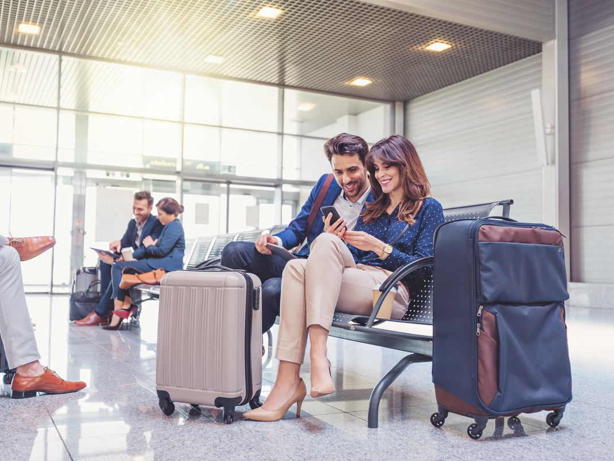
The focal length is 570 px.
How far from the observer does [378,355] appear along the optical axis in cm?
380

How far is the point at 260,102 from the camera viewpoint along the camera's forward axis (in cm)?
1102

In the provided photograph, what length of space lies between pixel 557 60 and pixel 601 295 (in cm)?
350

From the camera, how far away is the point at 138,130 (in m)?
10.00

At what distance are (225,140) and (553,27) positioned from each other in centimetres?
581

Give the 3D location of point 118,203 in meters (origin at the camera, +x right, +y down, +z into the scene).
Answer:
(-3.29, -0.48, 10.02)

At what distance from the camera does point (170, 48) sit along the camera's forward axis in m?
9.13

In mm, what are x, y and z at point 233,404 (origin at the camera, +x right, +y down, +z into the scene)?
(-260, 613, 2026)

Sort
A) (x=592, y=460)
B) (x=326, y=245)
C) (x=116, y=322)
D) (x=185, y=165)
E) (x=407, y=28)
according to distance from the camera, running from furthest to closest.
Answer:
1. (x=185, y=165)
2. (x=407, y=28)
3. (x=116, y=322)
4. (x=326, y=245)
5. (x=592, y=460)

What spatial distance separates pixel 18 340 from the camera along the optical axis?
2381 millimetres

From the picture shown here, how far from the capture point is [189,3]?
7.51 m

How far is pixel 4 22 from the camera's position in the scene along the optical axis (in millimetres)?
8010

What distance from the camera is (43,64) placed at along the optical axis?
9.24m

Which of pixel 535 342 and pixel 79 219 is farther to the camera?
pixel 79 219

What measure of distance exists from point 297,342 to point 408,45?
25.9 ft

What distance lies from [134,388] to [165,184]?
8023mm

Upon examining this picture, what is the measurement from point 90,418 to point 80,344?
215 centimetres

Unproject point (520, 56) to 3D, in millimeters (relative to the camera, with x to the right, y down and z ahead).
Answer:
(3583, -2912, 9575)

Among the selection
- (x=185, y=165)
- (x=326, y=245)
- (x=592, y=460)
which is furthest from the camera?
(x=185, y=165)

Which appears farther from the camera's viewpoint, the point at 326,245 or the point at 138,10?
the point at 138,10

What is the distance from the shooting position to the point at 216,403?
6.71ft

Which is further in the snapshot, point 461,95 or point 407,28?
point 461,95

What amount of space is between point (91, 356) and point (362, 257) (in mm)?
1936
